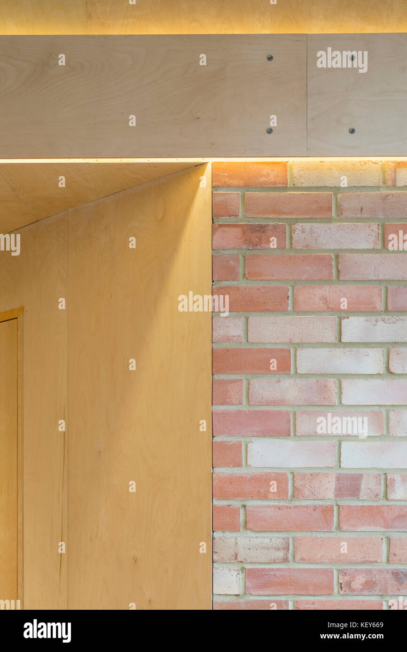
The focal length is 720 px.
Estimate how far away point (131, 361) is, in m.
1.87
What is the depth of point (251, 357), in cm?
181.8
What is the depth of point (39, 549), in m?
2.04
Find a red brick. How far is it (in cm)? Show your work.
Position in the image: (335, 548)
Edge pixels: (295, 549), (381, 549)
Span in the image = 381 − 295 = 86 px
Actual span ≈ 21.5 cm
Distance from the camera = focal length × actual span ÷ span in the image = 720 × 21.5 ÷ 86 = 180.0 cm
